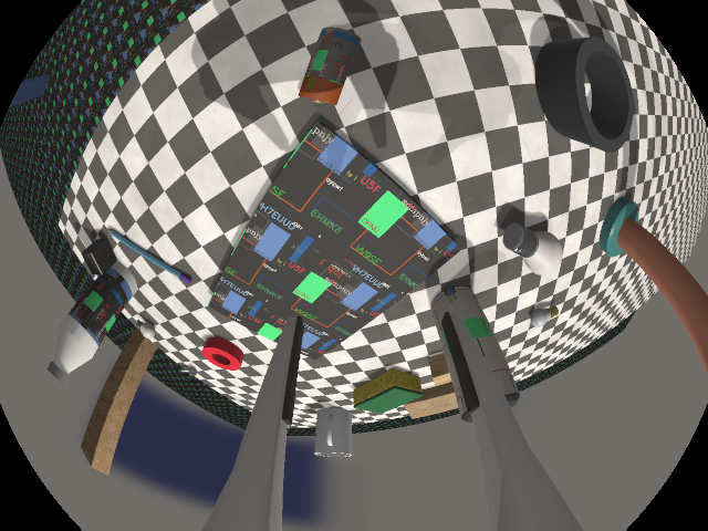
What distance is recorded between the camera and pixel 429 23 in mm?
96

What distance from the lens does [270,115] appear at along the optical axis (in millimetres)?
139

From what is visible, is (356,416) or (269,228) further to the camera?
(356,416)

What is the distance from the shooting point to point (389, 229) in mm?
180

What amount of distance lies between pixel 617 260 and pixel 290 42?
525 mm

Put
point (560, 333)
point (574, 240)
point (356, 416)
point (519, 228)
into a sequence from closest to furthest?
point (519, 228), point (574, 240), point (560, 333), point (356, 416)

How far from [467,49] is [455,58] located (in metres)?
0.01

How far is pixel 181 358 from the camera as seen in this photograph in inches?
13.79

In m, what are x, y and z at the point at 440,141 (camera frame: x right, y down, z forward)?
(0.065, -0.093, 0.152)

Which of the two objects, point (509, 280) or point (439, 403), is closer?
point (509, 280)

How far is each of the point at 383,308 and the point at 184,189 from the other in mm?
223

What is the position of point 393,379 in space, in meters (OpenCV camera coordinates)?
(0.058, 0.169, 0.318)

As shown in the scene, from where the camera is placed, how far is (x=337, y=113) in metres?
0.14

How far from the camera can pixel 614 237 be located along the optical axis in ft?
0.56

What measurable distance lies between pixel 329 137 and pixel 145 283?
30.6 centimetres

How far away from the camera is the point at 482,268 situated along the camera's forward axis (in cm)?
22.3

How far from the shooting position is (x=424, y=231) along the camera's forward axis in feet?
0.59
